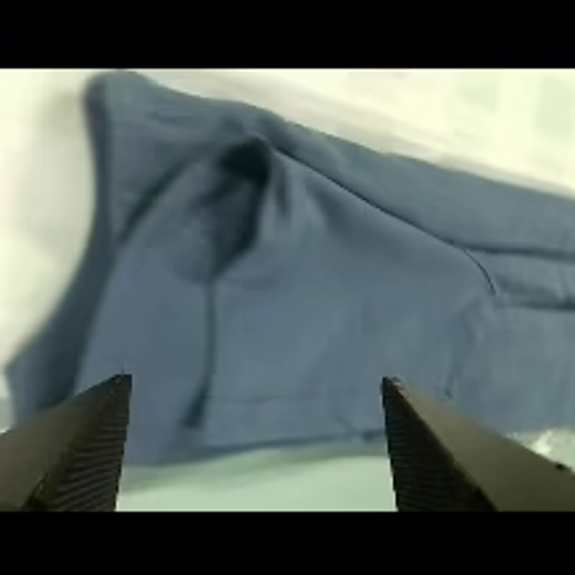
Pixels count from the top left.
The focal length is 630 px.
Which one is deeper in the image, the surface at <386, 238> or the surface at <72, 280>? I'd go with the surface at <386, 238>.
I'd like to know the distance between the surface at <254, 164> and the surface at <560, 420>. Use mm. Just about 300 mm.
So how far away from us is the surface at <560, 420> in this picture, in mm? Estimated at 460 mm.
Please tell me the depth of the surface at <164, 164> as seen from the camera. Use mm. That's 302 mm.
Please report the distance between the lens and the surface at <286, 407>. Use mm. It's 347 mm away.
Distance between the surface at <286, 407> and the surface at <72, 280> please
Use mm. Around 134 mm.
